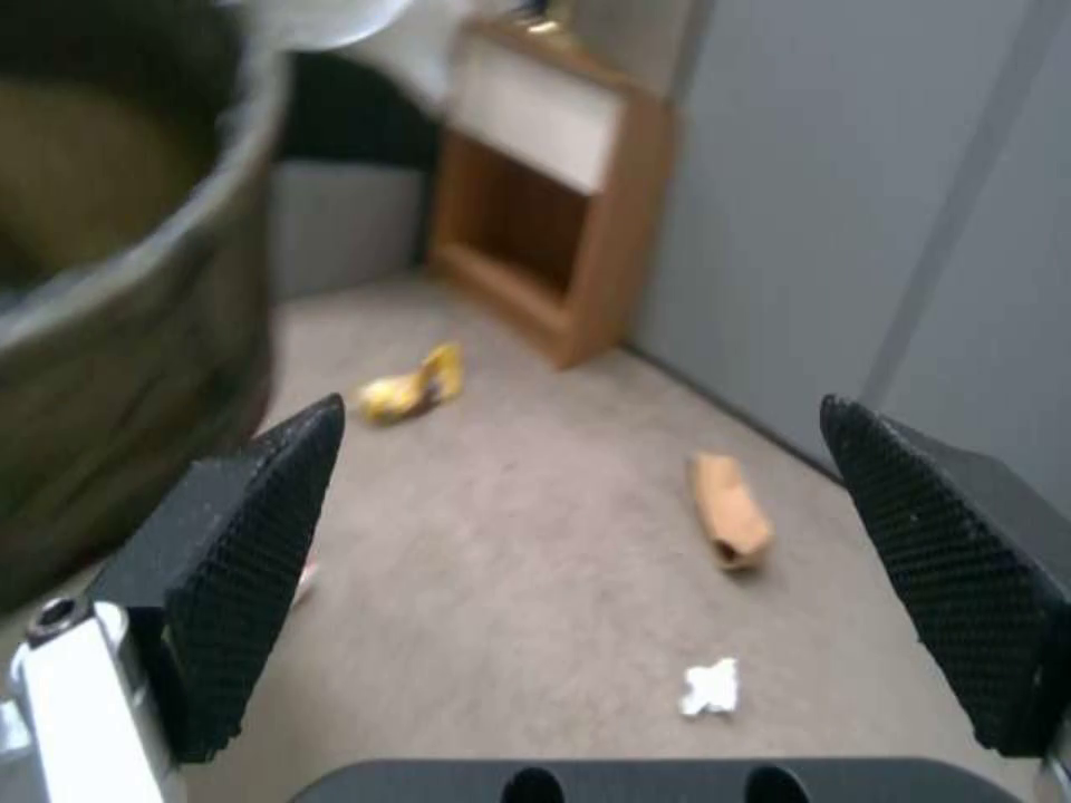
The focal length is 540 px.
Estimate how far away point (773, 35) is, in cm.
106.0
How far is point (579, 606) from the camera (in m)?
0.60
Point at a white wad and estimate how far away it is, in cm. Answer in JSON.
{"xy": [712, 686], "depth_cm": 57.0}
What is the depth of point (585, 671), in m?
0.54
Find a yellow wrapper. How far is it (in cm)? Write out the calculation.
Pixel: (411, 384)
Endpoints: (363, 416), (462, 362)
Apparent span = √((462 - 363)² + (416 - 362)²) = 113 px
Real span ≈ 18.1 cm
Distance = focal length · real span / apparent span = 540 · 18.1 / 113 = 86.5 cm
